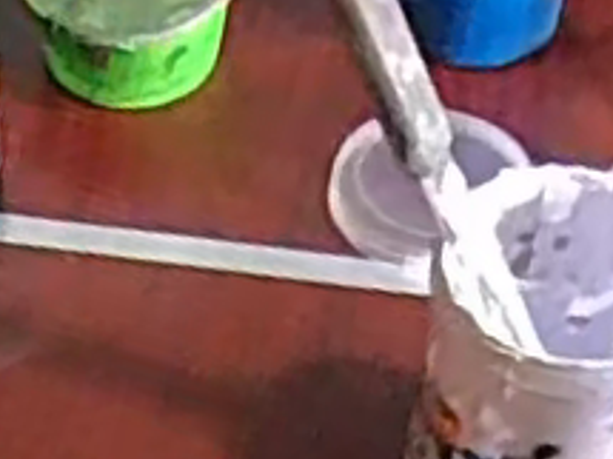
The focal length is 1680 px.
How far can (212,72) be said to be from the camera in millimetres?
872

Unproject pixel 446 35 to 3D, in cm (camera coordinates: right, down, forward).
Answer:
(7.4, -10.4, 91.7)

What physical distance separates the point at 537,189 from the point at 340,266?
0.17m

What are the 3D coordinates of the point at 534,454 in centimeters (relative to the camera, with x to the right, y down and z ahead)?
(8.4, 8.4, 64.1)

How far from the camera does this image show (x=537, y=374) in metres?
0.61

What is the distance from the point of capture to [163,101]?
87.1 cm

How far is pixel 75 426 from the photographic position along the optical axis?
2.450 feet

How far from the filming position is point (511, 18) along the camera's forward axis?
912mm

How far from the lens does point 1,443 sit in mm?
740

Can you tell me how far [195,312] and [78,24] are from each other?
0.521ft

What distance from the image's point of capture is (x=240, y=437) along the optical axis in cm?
74.7

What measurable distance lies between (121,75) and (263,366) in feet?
0.62

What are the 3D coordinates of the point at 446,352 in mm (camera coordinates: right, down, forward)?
(52, 46, 640)

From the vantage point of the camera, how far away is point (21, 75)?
0.85 m

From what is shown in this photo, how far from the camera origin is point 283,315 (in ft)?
2.59

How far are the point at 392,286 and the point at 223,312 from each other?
8.3 cm

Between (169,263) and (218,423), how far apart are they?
0.09 meters

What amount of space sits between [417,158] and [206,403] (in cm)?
20.0
